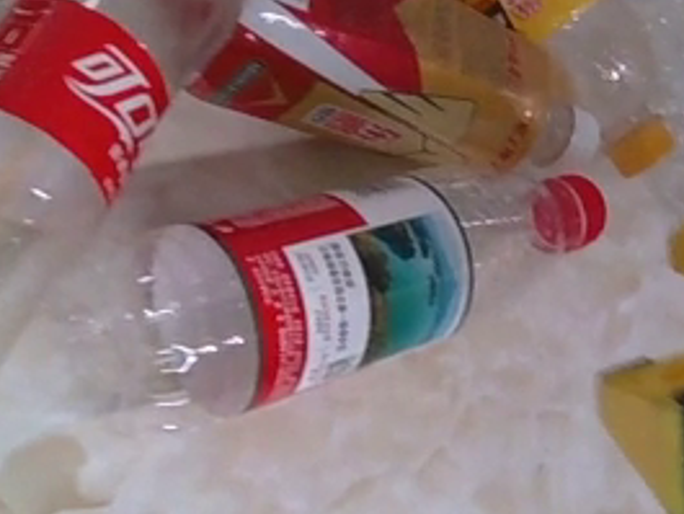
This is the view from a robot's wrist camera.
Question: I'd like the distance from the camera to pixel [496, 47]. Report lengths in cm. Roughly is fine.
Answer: 39 centimetres

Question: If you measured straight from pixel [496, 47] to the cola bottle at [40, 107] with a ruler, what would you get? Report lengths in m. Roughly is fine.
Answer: 0.18 metres

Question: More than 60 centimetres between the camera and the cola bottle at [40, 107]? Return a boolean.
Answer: false

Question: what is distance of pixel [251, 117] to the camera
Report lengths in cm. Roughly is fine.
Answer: 40 centimetres

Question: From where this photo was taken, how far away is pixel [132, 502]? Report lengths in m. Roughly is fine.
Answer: 0.33 metres

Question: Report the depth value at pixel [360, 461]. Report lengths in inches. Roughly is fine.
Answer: 15 inches

